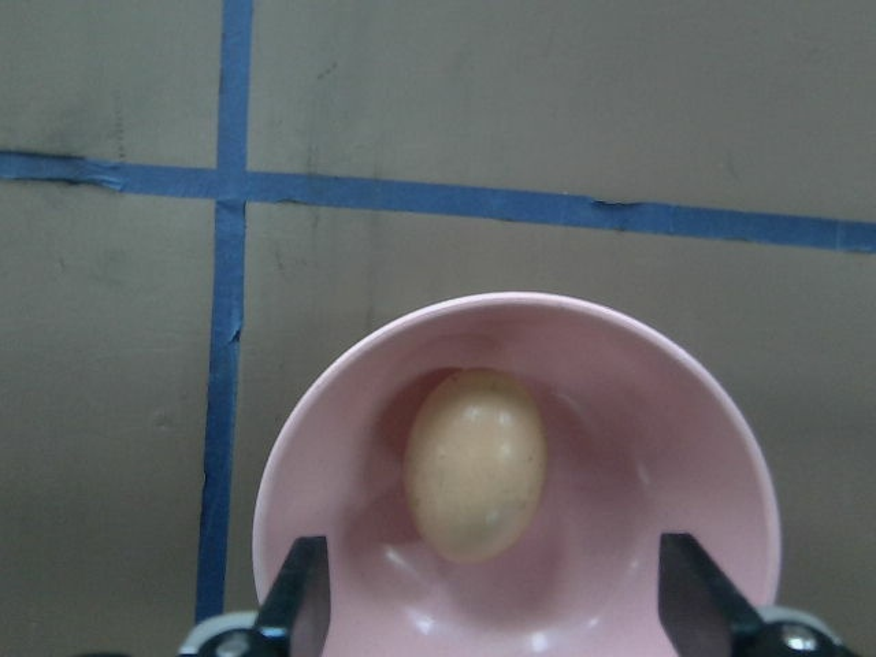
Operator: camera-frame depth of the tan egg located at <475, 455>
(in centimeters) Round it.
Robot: 18 centimeters.
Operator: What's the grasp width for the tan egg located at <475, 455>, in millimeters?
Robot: 42 millimeters.
